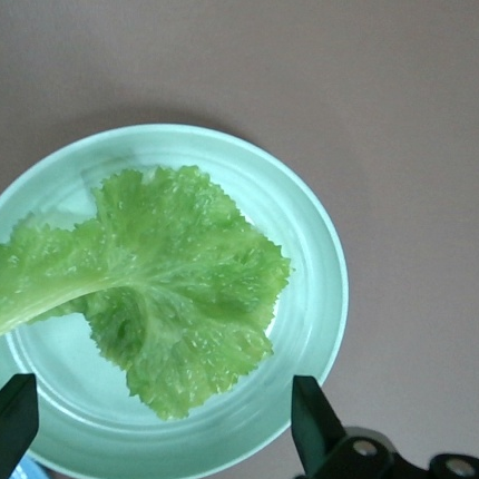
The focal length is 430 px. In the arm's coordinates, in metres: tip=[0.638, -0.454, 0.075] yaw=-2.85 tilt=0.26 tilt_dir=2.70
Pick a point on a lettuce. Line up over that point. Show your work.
Lettuce: pixel (174, 281)
Spot straight below the gripper: (149, 332)
Offset right in the image ≈ 0.014 m
Offset up in the image ≈ 0.024 m
Image right, in the arm's axes = (cos(yaw), sin(yaw)) = (cos(-2.85), sin(-2.85)) = (-0.958, -0.287)
Image up, in the arm's axes = (-sin(yaw), cos(yaw)) = (0.287, -0.958)
Move = offset right × image right + offset up × image up = 0.014 × (-0.958, -0.287) + 0.024 × (0.287, -0.958) = (-0.007, -0.027) m
Target = tip + move = (0.638, -0.454) + (-0.007, -0.027) = (0.631, -0.481) m
Distance to move = √((-0.007)² + (-0.027)²) = 0.028 m
Already lined up (within 0.02 m)? 0.028 ≥ 0.02, so no
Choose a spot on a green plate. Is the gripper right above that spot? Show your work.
Green plate: pixel (100, 437)
Spot straight below the gripper: (149, 332)
Offset right in the image ≈ -0.030 m
Offset up in the image ≈ -0.067 m
Image right, in the arm's axes = (cos(yaw), sin(yaw)) = (cos(-2.85), sin(-2.85)) = (-0.958, -0.287)
Image up, in the arm's axes = (-sin(yaw), cos(yaw)) = (0.287, -0.958)
Move = offset right × image right + offset up × image up = -0.030 × (-0.958, -0.287) + (-0.067) × (0.287, -0.958) = (0.010, 0.073) m
Target = tip + move = (0.638, -0.454) + (0.010, 0.073) = (0.648, -0.381) m
Distance to move = √(0.010² + 0.073²) = 0.074 m
Lined up (within 0.02 m)? 0.074 ≥ 0.02, so no
